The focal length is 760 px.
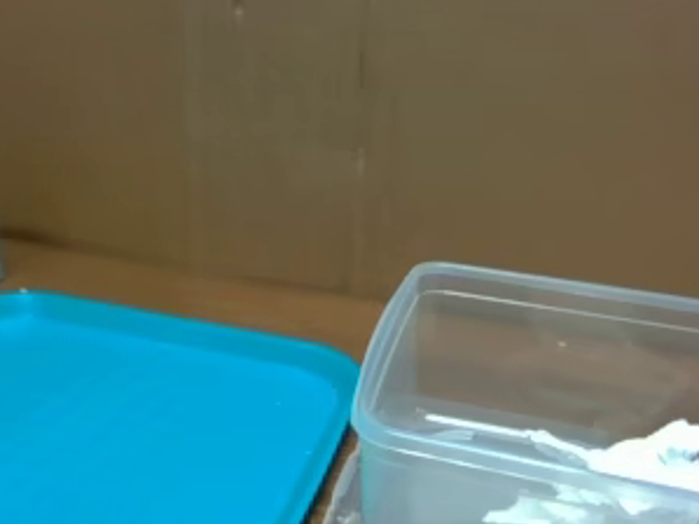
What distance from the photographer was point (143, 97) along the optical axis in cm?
64.0

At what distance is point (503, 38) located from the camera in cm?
55.5

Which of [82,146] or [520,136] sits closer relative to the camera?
[520,136]

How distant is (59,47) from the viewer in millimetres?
646

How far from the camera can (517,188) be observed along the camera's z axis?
0.588 m

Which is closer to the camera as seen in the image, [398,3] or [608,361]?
[608,361]

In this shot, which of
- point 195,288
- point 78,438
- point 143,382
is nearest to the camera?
point 78,438

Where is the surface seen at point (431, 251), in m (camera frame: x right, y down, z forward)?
(0.066, -0.007, 0.623)

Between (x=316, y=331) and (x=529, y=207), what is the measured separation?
18.9 cm

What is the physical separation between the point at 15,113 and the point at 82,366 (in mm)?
299

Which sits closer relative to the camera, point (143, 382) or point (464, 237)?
point (143, 382)

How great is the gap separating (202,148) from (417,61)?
0.634 ft

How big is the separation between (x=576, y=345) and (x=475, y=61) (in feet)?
0.770

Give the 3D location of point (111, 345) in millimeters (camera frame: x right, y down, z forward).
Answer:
(-169, 59, 528)

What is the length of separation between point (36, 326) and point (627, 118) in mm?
451

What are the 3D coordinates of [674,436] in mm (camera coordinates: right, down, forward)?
(171, 92, 397)

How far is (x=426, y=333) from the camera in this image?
0.442 meters

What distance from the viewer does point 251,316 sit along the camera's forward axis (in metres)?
0.596

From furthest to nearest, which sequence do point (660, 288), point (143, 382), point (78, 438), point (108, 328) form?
1. point (660, 288)
2. point (108, 328)
3. point (143, 382)
4. point (78, 438)

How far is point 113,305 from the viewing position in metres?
0.600

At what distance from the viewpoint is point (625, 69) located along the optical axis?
1.778ft

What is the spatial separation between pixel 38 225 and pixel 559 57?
0.485 metres

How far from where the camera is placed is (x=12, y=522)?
352 millimetres
